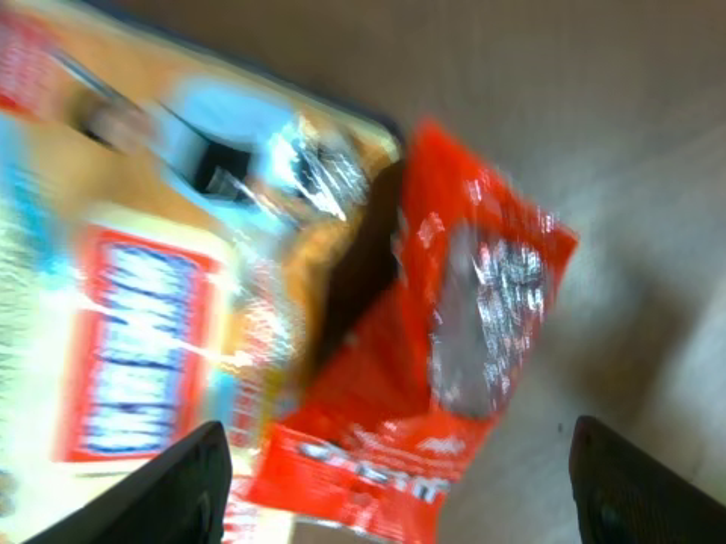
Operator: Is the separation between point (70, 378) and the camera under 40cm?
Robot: yes
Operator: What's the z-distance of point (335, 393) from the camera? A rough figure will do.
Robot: approx. 19cm
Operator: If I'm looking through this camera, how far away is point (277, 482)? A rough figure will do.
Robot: approx. 19cm
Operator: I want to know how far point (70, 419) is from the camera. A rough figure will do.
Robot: approx. 17cm
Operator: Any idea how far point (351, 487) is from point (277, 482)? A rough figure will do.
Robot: approx. 3cm
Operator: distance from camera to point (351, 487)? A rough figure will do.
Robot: approx. 20cm
